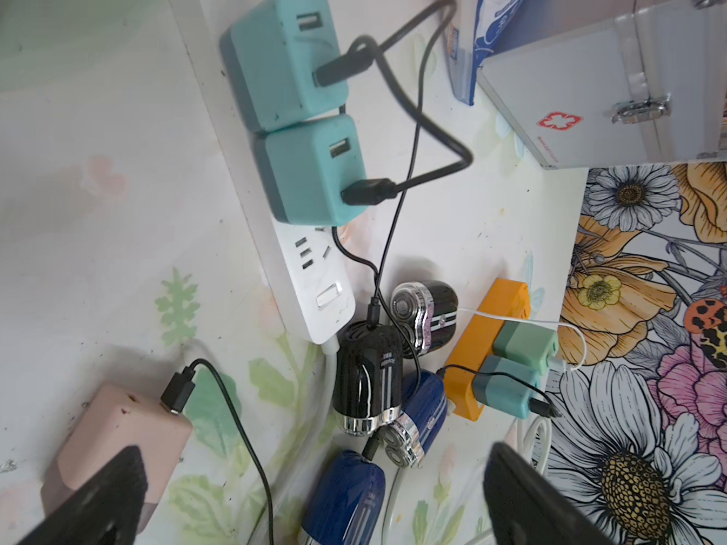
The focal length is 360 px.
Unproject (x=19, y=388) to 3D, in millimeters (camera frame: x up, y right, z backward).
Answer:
(-43, -135, -128)

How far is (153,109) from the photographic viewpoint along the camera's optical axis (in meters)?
0.152

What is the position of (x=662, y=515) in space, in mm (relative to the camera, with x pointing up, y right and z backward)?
(-326, 423, -591)

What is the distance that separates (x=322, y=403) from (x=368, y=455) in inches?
2.25

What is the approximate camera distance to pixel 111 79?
0.138 m

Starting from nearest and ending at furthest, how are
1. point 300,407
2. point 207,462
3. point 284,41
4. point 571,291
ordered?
point 284,41 < point 207,462 < point 300,407 < point 571,291

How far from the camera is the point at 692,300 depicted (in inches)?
24.53

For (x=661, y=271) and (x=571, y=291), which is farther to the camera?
(x=571, y=291)

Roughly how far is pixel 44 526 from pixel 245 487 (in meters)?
0.171

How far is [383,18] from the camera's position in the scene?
257mm

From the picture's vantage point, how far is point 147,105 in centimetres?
15.0

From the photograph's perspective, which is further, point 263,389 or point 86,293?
point 263,389

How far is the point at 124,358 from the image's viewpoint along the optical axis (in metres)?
0.156

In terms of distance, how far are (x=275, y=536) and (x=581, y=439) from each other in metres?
0.602

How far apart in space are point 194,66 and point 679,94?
1.266 feet

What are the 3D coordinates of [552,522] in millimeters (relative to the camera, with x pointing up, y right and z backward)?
(-45, 36, -77)

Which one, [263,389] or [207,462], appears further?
[263,389]

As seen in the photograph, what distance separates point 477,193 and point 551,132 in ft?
0.390

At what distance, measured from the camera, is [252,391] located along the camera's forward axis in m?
0.210

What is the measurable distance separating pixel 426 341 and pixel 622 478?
543mm

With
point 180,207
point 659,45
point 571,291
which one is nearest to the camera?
point 180,207

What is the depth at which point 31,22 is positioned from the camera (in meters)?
0.117

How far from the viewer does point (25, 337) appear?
0.418 ft
